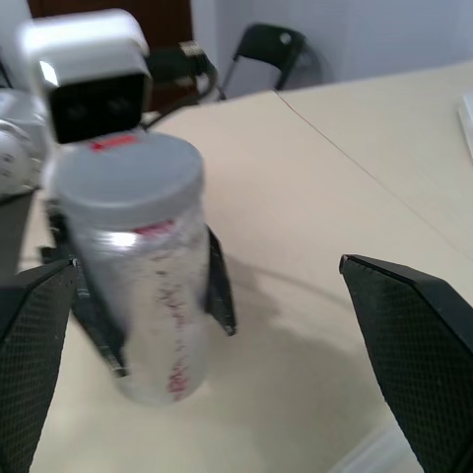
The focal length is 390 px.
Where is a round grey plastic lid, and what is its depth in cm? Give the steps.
Location: (133, 181)
Opposite edges: (55, 190), (202, 172)
Apparent span = √((202 − 55)² + (190 − 172)²) = 148 px
True span ≈ 4.7 cm
Depth = focal length × true span ÷ apparent span = 390 × 4.7 ÷ 148 = 12.4 cm
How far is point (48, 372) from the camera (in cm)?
8.0
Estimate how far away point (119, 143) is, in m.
0.14
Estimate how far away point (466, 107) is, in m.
0.49
